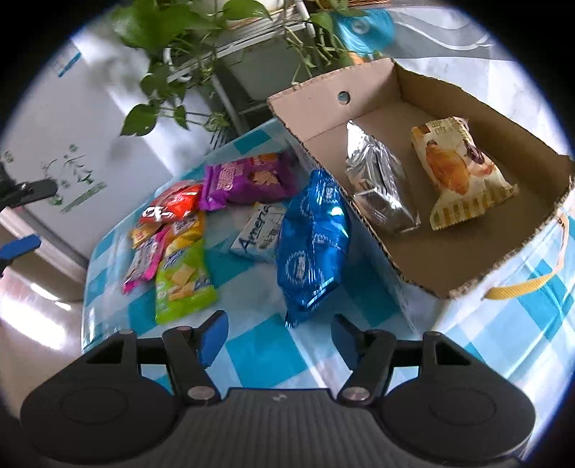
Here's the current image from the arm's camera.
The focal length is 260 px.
**How far does the green packet located at (x=183, y=277) lie from the point of view of this shot?**
approx. 25.7 centimetres

**Could you check which is nearer to the camera, the red packet located at (x=173, y=205) or the cardboard box located at (x=424, y=252)?**
the cardboard box

**what is distance of the purple packet located at (x=248, y=180) to the camera**
approx. 28.9 centimetres

**What is the distance between the camera and the pink packet located at (x=144, y=259)?**
approx. 28.8 centimetres

**Say the depth of the silver packet located at (x=381, y=187).**
approx. 16.9 centimetres

**Who's closer to the camera, the spot at (x=386, y=153) or the croissant packet located at (x=464, y=169)?**
the croissant packet located at (x=464, y=169)

**depth of the spot at (x=248, y=108)**
approx. 61.9 centimetres

